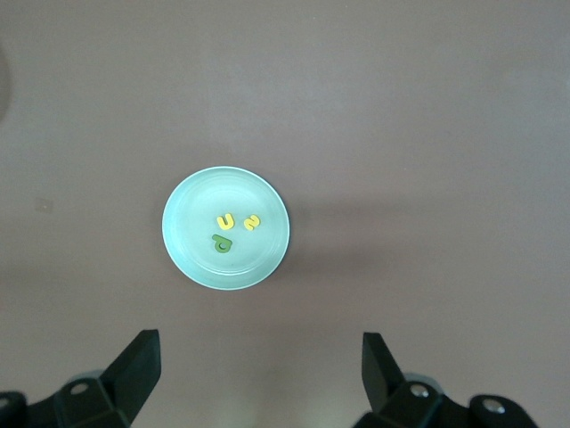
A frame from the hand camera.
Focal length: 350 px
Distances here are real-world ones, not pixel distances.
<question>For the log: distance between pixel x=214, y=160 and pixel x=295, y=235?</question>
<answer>17.6cm</answer>
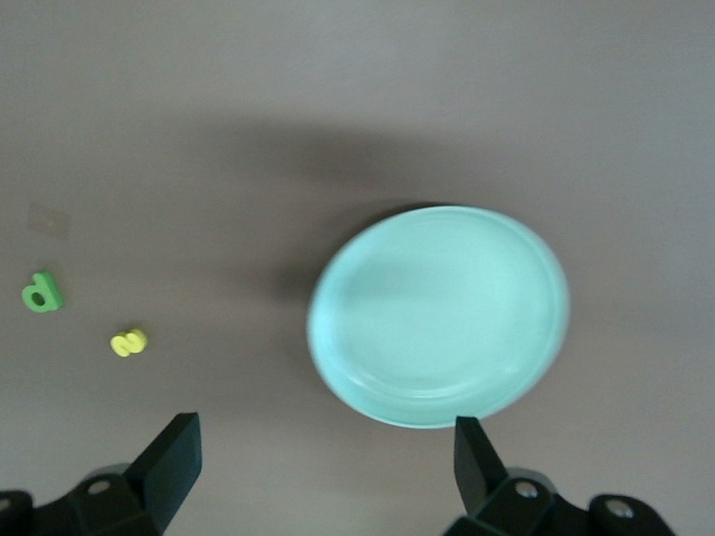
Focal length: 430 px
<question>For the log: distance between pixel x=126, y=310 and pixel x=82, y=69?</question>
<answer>17.9cm</answer>
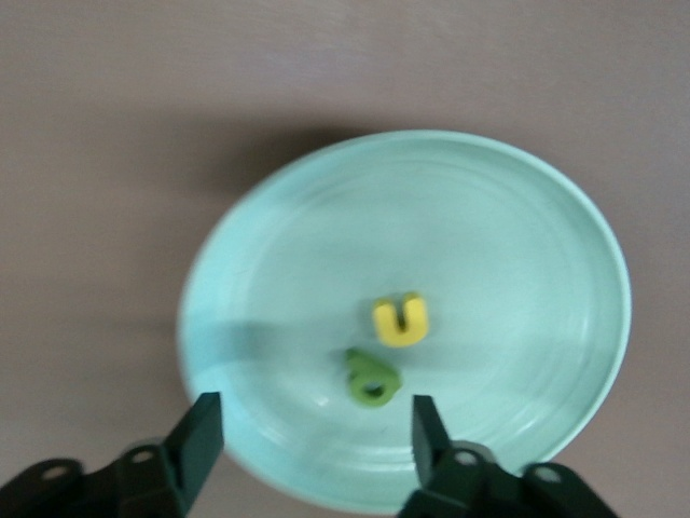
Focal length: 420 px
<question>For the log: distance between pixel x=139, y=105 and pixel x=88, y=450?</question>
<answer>20.0cm</answer>
